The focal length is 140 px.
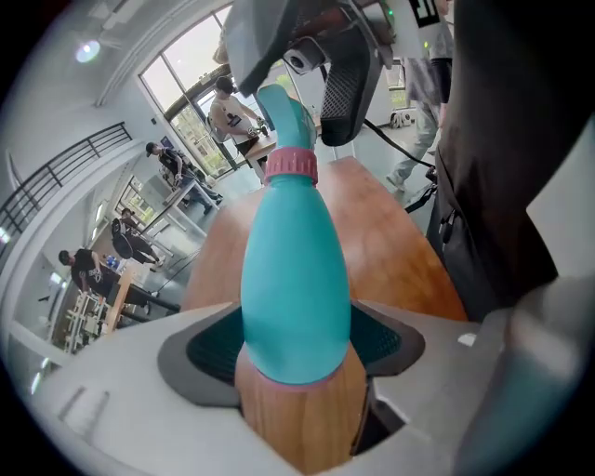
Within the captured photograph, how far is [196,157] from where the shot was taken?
349.8cm

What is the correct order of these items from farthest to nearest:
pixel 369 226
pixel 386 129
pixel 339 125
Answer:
pixel 386 129, pixel 369 226, pixel 339 125

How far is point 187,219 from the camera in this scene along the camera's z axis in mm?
1685

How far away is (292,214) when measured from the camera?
6.8 cm

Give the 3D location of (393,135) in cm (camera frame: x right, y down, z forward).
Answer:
(242.5, -247.4, 269.2)

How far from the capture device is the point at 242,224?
1.389 ft

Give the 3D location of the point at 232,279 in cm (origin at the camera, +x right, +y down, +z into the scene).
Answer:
(-14.6, 10.5, 29.5)

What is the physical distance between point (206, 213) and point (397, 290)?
332.8 centimetres

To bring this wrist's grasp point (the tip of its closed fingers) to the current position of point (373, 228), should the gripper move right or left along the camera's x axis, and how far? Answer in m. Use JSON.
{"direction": "right", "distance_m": 0.137}

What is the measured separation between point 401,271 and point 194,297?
0.46 metres

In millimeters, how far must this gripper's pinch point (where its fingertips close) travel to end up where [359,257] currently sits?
153

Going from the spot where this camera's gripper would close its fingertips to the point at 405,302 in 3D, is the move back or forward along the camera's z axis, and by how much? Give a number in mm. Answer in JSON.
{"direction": "forward", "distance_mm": 46}

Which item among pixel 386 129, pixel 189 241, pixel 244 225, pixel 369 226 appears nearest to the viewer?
pixel 369 226

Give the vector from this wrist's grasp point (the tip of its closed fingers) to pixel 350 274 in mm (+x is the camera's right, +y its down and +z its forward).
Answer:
(77, 13, 104)

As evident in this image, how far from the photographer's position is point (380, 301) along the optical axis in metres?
0.17

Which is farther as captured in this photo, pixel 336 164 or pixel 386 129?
pixel 386 129

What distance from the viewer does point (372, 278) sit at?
0.644 ft

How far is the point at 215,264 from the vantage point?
1.152 ft

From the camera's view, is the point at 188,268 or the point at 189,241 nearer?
the point at 188,268

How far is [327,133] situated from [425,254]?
237 mm

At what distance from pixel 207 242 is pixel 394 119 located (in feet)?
16.36

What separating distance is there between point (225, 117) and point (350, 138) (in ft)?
5.61

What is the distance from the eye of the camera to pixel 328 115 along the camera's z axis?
0.08 m

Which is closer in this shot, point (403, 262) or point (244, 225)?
point (403, 262)

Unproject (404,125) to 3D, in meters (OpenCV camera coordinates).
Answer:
(3.057, -3.087, 2.798)

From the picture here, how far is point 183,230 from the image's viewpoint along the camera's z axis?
269.3cm

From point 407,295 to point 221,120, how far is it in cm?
183.8
